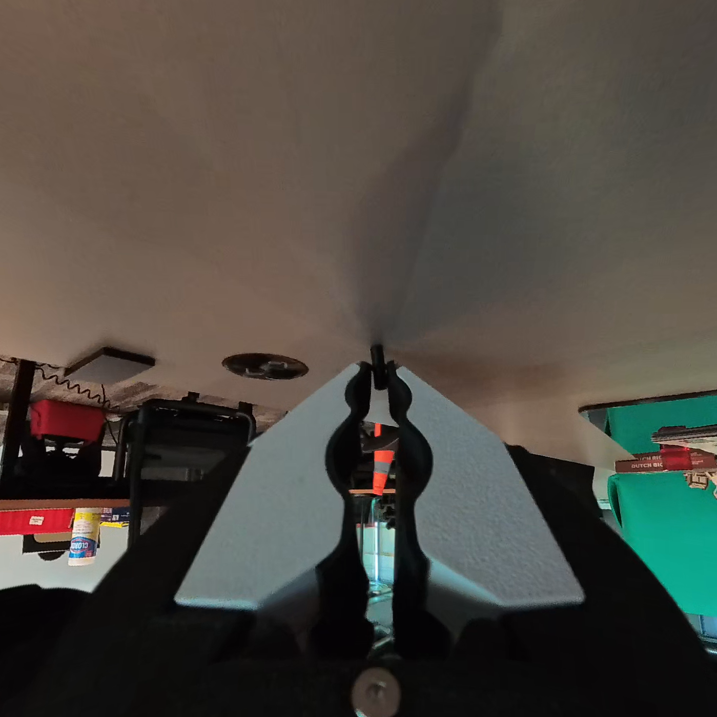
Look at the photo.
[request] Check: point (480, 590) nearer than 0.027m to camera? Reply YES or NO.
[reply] NO
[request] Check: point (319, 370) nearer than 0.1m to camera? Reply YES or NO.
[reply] NO
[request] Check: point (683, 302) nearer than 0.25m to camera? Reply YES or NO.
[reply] YES
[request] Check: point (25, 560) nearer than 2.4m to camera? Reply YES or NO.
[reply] NO
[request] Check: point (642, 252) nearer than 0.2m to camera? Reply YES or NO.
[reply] YES
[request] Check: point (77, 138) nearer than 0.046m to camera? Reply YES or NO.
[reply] NO
